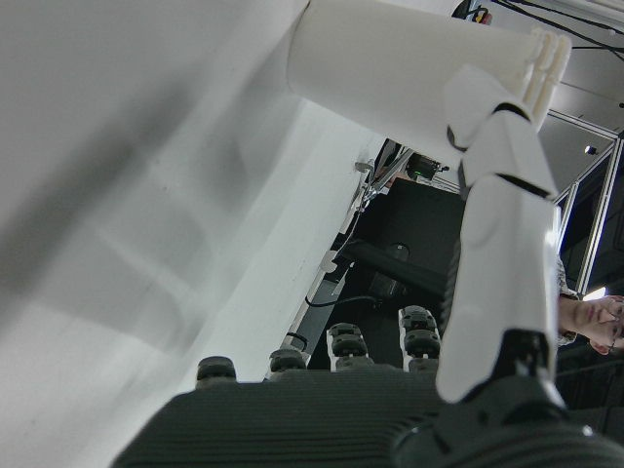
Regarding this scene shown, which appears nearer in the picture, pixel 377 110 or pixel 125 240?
pixel 125 240

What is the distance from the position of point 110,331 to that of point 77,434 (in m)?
0.05

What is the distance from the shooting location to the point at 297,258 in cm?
46.0

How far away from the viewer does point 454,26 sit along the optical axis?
0.20 metres

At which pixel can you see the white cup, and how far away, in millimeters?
(409,69), 199 millimeters

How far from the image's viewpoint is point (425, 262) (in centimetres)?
87.1

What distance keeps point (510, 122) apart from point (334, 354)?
12.1 centimetres

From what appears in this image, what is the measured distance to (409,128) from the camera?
0.21 m

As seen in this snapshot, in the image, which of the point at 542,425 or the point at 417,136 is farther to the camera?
the point at 417,136

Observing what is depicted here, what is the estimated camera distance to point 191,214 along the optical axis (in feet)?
0.66

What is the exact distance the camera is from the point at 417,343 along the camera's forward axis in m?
0.19

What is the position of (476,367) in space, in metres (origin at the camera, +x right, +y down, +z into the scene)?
(0.031, 0.025, 0.086)

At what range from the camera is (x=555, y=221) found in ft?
0.31

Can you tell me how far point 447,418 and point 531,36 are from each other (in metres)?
0.17

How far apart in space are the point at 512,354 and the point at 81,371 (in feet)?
0.51

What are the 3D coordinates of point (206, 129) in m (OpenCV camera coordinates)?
(-0.043, -0.044, 0.182)

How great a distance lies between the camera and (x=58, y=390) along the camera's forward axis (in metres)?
0.16
